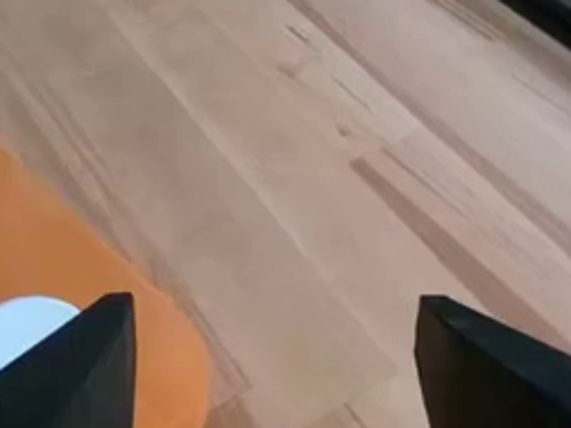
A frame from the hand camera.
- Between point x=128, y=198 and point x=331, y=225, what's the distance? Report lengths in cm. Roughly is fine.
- Around 8 cm, point to point.
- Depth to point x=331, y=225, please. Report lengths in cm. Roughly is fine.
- I'd estimate 30 cm.
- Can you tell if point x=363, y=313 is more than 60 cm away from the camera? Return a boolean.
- false
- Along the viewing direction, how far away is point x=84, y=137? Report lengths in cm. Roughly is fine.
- 33 cm or so.
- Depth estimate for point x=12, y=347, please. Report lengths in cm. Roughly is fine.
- I'd say 18 cm.
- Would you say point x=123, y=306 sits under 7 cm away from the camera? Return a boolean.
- false
